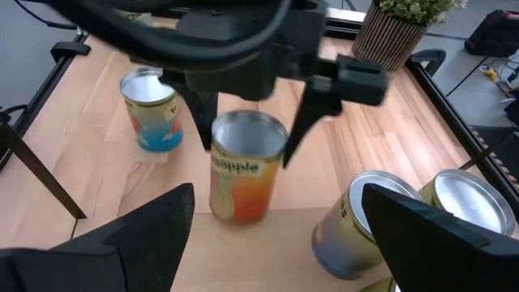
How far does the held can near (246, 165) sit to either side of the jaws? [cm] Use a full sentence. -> To line the gripper up with the held can near (246, 165), it needs to move 2.0 centimeters left.
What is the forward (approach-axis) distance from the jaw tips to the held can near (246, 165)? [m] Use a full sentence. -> In the pointing direction, the distance still to close between the jaws and the held can near (246, 165) is 0.105 meters.
